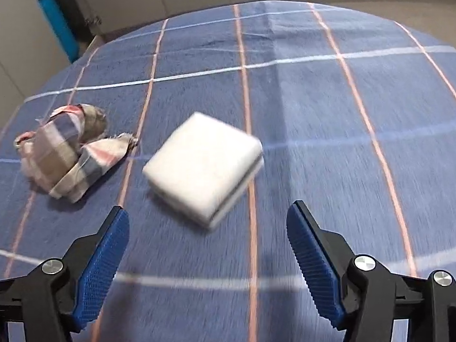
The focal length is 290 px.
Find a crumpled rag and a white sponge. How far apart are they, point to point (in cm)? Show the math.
Crumpled rag: pixel (67, 149), depth ≈ 18.7 cm
White sponge: pixel (204, 169), depth ≈ 16.8 cm
Difference in the image plane ≈ 9.5 cm
Depth difference = 18.7 - 16.8 = 1.9 cm
Total distance = √(difference in the image plane² + depth difference²) = √(9.5² + 1.9²) = 9.7 cm
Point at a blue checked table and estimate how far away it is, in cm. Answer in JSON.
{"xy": [350, 117], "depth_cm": 19.7}
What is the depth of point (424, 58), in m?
0.210
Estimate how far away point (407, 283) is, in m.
0.067
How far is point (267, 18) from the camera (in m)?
0.309
